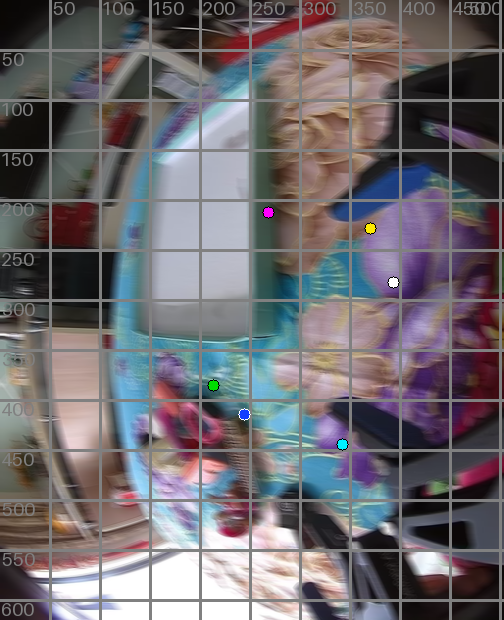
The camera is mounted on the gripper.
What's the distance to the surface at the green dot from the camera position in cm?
23.0 cm
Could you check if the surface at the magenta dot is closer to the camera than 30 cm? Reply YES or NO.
YES
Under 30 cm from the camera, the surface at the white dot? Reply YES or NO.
YES
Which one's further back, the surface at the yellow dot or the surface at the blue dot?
the surface at the blue dot
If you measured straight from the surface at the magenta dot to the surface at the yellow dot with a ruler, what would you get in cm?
8.1 cm
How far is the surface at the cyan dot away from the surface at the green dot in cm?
14.0 cm
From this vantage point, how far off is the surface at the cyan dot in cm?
14.2 cm
